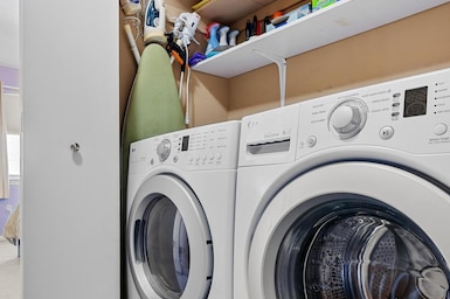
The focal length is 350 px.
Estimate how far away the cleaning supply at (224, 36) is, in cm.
202.0
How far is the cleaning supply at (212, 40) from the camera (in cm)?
201.2
